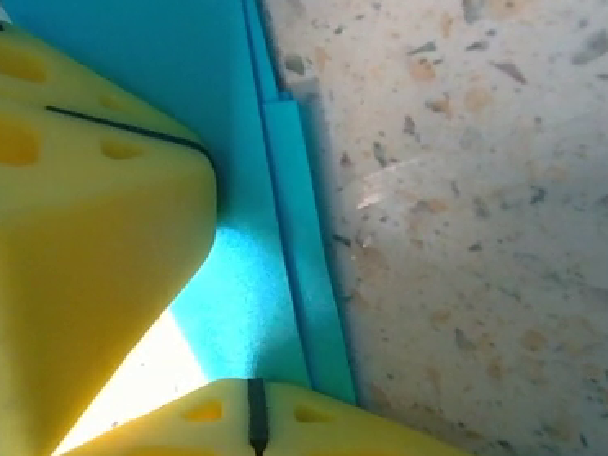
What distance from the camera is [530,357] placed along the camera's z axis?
7.1cm

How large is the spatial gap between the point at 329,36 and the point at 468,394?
0.144 feet

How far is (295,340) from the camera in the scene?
0.086 metres

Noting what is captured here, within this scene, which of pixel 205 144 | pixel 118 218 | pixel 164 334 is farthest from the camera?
pixel 164 334

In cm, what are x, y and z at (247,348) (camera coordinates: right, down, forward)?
(-0.8, 1.7, 9.2)

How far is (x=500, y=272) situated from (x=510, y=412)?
17mm

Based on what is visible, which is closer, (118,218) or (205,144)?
(118,218)

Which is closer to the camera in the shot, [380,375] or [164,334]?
[380,375]

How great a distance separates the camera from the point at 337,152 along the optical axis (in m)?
0.076

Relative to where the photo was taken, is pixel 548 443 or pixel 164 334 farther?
pixel 164 334

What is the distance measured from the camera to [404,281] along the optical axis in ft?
0.250

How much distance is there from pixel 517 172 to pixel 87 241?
0.043 metres

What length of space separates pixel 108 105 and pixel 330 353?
4.3 centimetres

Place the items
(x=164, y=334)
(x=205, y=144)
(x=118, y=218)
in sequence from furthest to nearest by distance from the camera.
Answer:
(x=164, y=334) > (x=205, y=144) > (x=118, y=218)

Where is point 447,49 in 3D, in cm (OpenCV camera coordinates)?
(1.4, -1.8, 6.4)

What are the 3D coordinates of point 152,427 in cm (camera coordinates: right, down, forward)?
(-1.8, 2.3, 7.6)

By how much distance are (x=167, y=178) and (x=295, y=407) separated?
0.033 m

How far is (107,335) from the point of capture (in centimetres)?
6.8

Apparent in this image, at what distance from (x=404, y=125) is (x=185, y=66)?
0.100 feet

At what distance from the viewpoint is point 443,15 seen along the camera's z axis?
6.4 centimetres

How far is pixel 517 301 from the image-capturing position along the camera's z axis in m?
0.069

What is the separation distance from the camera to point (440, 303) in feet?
0.244

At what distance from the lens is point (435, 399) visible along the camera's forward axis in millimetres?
79
